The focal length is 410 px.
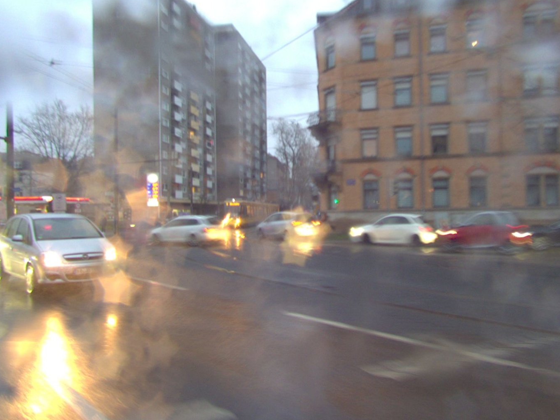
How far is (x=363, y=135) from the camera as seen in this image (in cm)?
2922

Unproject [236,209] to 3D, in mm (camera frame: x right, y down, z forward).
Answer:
(-4655, -82, 44727)

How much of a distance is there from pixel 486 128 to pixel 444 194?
4947mm

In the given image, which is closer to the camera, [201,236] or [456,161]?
[201,236]

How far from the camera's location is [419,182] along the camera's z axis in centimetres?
2794

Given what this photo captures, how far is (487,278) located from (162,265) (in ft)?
30.6

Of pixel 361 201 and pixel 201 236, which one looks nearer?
pixel 201 236

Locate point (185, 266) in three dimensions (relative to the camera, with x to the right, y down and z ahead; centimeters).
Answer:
(-289, 170, 1286)

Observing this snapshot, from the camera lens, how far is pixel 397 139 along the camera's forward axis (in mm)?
28519

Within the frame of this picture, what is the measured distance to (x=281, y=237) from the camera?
76.8 feet

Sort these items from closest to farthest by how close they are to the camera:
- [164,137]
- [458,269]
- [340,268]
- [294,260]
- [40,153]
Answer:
[458,269] < [340,268] < [294,260] < [40,153] < [164,137]

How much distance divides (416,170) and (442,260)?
16.4 m

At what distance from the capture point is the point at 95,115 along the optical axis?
7296 cm

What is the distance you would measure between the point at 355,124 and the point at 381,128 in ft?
6.02

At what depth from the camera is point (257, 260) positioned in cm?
1406

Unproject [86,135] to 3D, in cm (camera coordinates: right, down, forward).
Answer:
(-2336, -872, 5055)

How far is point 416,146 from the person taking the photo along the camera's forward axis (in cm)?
2804

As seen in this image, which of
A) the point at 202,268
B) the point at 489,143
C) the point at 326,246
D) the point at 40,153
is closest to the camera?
the point at 202,268

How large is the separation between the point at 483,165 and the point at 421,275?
20.3 metres

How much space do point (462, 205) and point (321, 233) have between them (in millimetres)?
10786

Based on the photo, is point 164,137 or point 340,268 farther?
point 164,137

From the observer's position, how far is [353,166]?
29254 millimetres

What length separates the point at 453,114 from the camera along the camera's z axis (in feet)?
89.7
